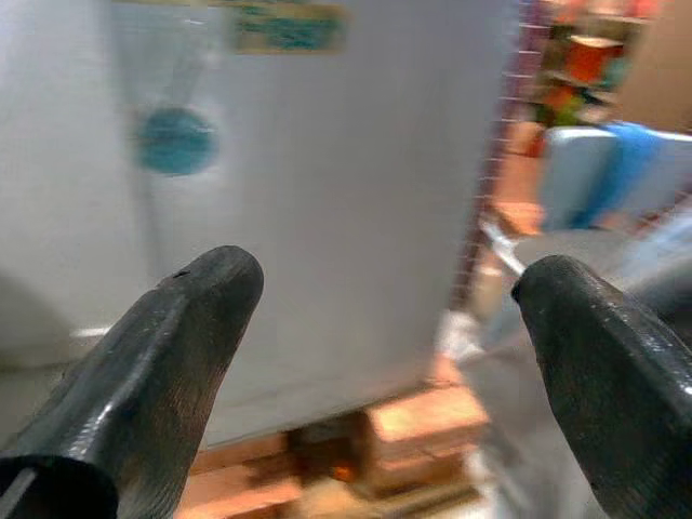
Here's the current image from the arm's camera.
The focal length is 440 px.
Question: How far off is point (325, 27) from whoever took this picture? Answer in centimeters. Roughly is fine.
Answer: 41 centimeters

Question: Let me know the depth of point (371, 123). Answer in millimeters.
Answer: 489 millimeters

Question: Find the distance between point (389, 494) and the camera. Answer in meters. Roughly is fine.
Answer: 0.84 meters

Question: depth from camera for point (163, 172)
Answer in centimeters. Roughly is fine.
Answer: 43 centimeters

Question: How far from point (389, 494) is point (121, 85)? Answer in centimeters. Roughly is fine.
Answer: 81 centimeters

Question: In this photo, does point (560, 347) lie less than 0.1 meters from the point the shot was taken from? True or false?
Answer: true

